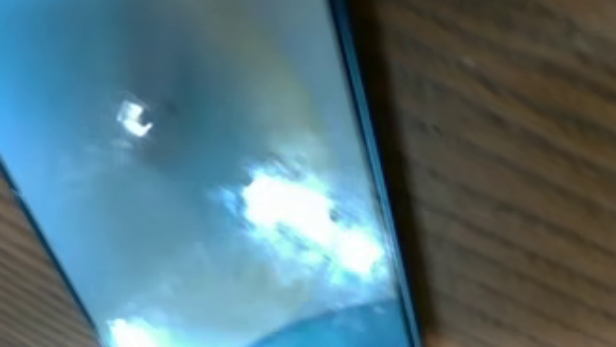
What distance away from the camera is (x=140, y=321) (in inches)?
5.48

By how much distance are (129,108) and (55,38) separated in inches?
0.65

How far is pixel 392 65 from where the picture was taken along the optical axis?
107mm

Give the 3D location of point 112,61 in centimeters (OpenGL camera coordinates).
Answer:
(-3.3, 1.9, -10.7)

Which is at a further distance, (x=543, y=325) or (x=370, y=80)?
(x=543, y=325)

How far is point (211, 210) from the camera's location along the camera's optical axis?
0.391 ft

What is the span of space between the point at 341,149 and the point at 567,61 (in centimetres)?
4.1

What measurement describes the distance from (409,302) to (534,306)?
29 mm

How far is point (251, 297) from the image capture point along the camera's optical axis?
12.9cm

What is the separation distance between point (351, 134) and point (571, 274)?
56 millimetres

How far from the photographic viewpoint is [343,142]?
0.348ft

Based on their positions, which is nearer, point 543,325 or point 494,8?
point 494,8

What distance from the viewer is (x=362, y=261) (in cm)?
11.8

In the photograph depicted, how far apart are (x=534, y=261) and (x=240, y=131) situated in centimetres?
6.4

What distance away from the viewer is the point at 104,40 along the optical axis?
4.14 inches

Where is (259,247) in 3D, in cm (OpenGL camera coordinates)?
(-1.0, -1.5, -12.2)

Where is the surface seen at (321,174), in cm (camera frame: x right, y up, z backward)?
(0.2, 0.0, -11.0)

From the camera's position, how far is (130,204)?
0.122 metres

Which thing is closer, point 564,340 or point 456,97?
point 456,97

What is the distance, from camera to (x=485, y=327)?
0.133 meters

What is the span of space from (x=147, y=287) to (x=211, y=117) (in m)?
0.046
